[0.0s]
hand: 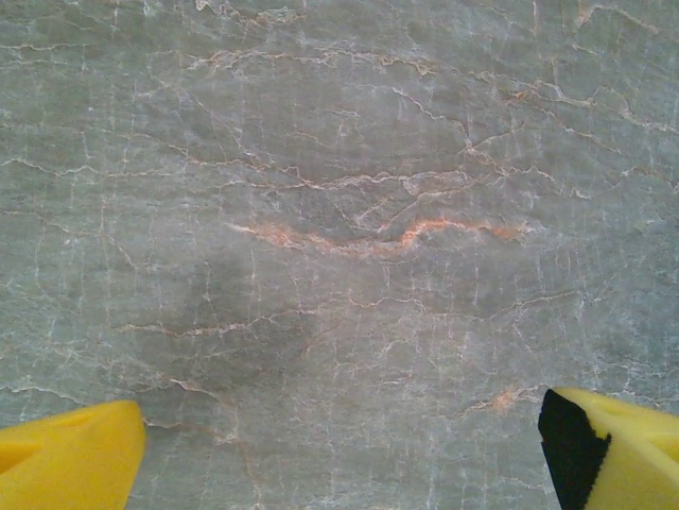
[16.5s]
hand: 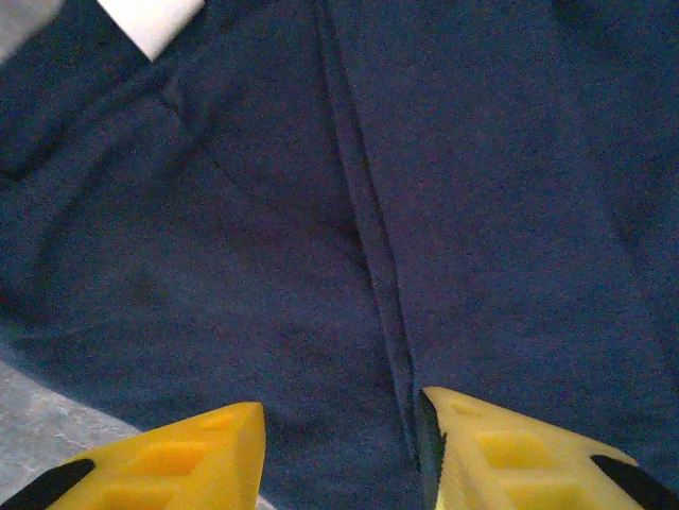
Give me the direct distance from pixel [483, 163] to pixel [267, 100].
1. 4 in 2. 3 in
2

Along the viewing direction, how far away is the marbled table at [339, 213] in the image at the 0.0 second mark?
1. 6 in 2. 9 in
2

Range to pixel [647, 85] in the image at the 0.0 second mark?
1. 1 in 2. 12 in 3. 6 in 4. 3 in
2

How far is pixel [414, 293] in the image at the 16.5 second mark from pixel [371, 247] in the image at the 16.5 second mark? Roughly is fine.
1 in.

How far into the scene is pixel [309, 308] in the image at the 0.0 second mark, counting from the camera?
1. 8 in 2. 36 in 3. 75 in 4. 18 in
1

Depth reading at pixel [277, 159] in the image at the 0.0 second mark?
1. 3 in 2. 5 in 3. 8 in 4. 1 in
3

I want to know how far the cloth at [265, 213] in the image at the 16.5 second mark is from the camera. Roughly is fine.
6 in.

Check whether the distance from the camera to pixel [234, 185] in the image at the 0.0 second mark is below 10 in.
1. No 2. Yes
2

